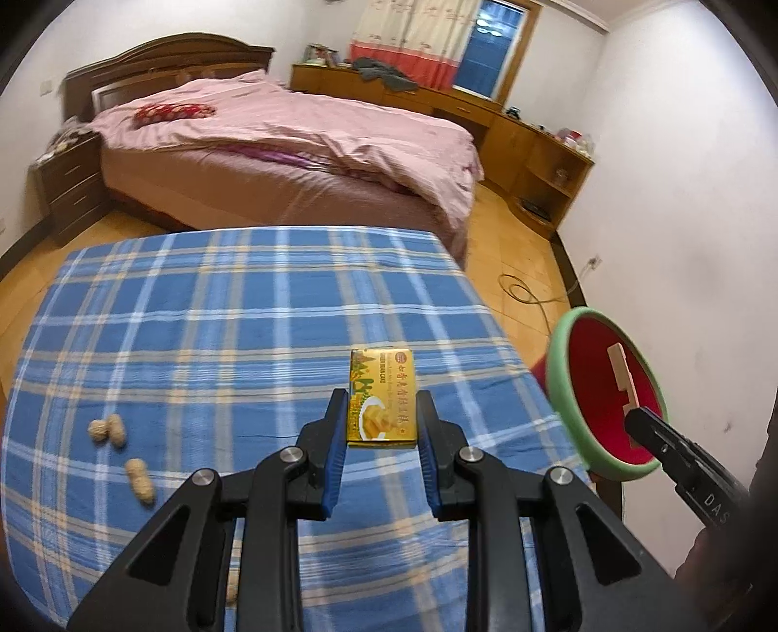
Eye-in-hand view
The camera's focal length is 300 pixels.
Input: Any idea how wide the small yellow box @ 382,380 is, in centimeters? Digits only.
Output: 2.5
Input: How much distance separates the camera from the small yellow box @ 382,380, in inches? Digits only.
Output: 4.5
